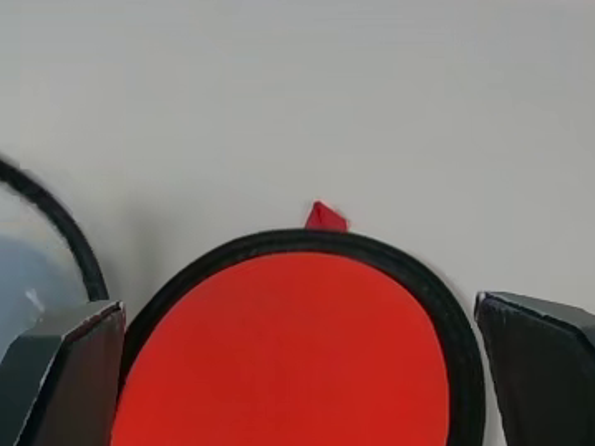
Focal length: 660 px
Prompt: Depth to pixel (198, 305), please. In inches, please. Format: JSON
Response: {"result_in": 11.4}

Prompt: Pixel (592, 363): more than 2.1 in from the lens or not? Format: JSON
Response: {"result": true}

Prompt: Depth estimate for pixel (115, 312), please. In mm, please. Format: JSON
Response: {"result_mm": 96}

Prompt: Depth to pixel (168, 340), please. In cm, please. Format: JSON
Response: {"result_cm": 27.9}

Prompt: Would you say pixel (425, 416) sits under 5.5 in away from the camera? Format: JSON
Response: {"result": false}

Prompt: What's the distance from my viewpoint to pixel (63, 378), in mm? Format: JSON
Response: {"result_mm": 70}

